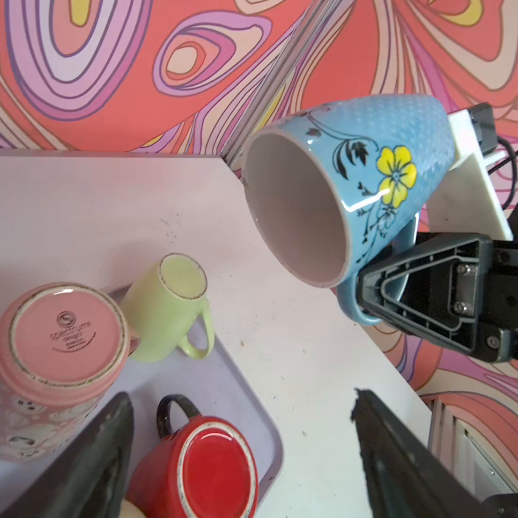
<question>With the camera looking straight north, which compass direction, east or west, leads from the pink mug @ (61, 333) toward the blue floral mug @ (342, 171)?</question>
<answer>east</answer>
<question>Which way, left or right in the camera's view, would the blue floral mug @ (342, 171) move if kicked on the side turned toward the pink mug @ (61, 333)?</question>
<answer>right</answer>
